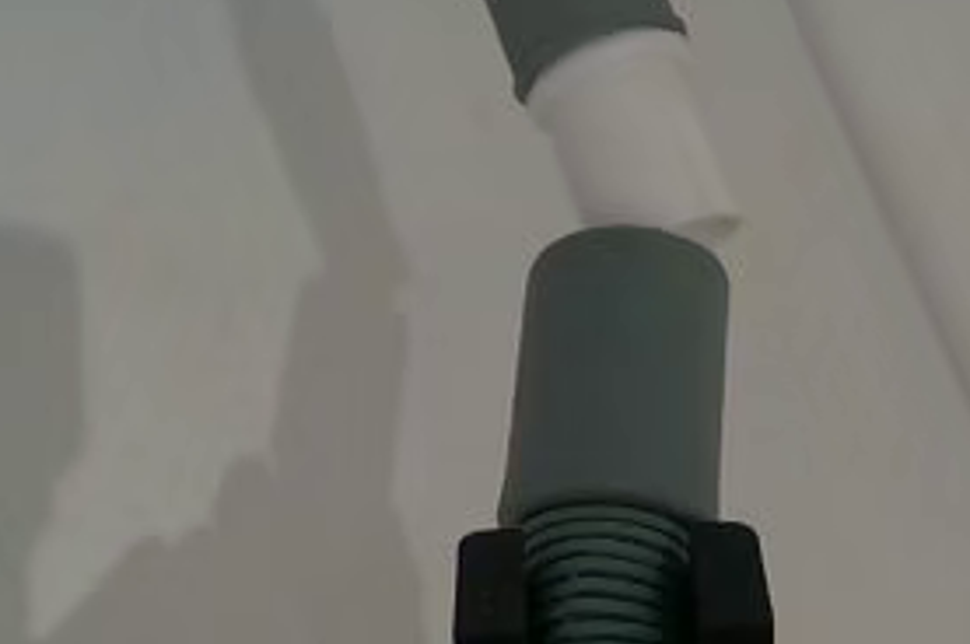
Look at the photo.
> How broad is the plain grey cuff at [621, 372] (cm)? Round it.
3
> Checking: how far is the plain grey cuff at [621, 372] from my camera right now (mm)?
175
